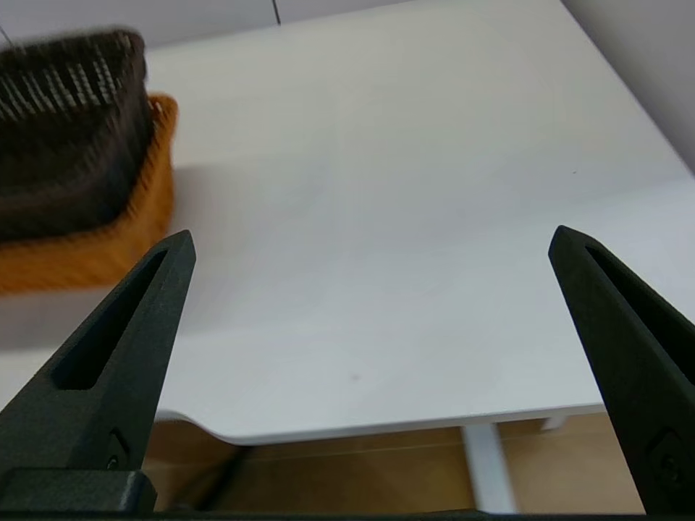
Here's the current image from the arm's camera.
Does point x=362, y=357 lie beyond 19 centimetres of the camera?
yes

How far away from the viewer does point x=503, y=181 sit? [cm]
around 39.3 centimetres

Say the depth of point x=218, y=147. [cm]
around 44.2 centimetres

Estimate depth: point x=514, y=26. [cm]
around 52.4 centimetres

